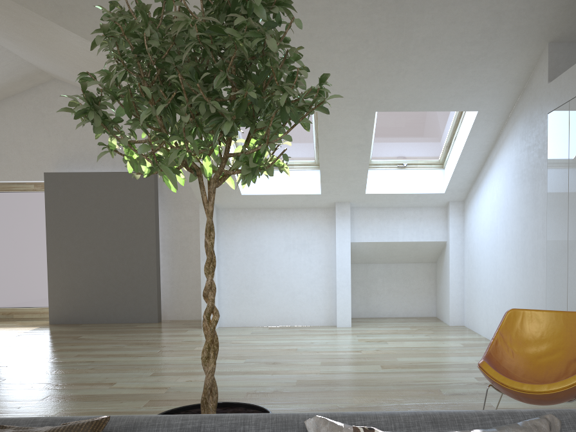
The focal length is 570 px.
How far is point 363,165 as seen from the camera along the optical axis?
6891 millimetres

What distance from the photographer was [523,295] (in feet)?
17.5

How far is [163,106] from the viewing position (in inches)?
64.8

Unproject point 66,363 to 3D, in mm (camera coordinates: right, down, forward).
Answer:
(-2163, 1450, 5707)

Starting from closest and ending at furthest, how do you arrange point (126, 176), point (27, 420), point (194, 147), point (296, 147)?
point (27, 420) → point (194, 147) → point (296, 147) → point (126, 176)

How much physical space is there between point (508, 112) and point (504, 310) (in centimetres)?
207

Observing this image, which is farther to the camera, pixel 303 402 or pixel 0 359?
pixel 0 359

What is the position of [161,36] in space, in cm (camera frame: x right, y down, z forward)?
(-39, -56, 191)

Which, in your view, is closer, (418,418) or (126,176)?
(418,418)

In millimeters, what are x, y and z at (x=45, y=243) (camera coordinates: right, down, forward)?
(-3783, 455, 9356)

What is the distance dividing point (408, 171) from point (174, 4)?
6.16 meters

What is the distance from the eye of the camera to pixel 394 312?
868 cm

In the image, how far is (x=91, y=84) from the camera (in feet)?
5.61

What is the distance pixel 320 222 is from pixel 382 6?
3792 mm

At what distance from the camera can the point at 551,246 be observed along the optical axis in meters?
4.70

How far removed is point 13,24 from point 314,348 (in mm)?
4298

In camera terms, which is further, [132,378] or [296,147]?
[296,147]

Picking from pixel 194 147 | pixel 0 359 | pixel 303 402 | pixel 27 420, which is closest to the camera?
pixel 27 420

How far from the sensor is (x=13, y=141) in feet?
30.3

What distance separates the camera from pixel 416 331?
7219mm

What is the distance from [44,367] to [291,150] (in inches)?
148

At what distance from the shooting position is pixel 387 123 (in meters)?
6.78

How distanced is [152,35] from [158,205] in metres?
7.45
